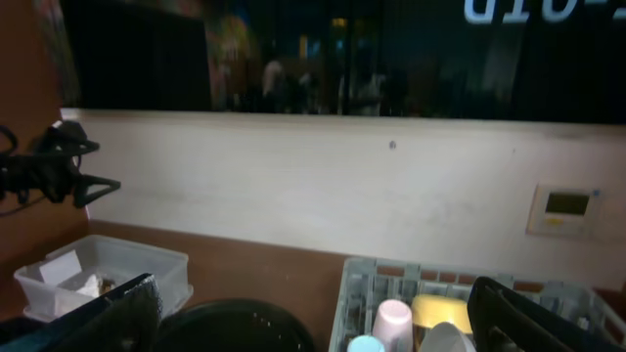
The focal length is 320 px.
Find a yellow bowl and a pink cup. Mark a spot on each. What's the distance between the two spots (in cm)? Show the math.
Yellow bowl: at (435, 309), depth ≈ 55.6 cm
Pink cup: at (392, 330), depth ≈ 53.5 cm
Offset in the image plane ≈ 8.6 cm
Depth offset = 55.6 - 53.5 = 2.1 cm
Straight-line distance = √(offset in the image plane² + depth offset²) = √(8.6² + 2.1²) = 8.9 cm
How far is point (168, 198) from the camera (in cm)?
103.6
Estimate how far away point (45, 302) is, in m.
0.66
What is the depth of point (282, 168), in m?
0.90
